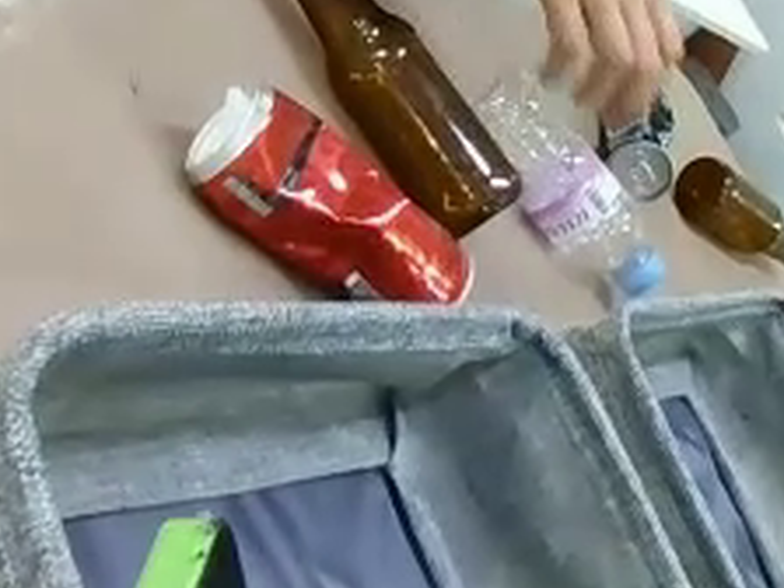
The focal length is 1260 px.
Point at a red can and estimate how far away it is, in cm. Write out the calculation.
Location: (278, 169)
Edges: (292, 267), (372, 161)
Span in the image = √((372 - 292)² + (267 - 161)²) = 133 px
True span ≈ 5.6 cm
Distance = focal length × true span / span in the image = 1260 × 5.6 / 133 = 53.1 cm
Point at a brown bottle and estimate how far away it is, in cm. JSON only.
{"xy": [418, 124], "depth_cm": 62.1}
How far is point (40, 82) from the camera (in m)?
0.466
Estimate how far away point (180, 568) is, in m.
0.122
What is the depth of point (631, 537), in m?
0.474
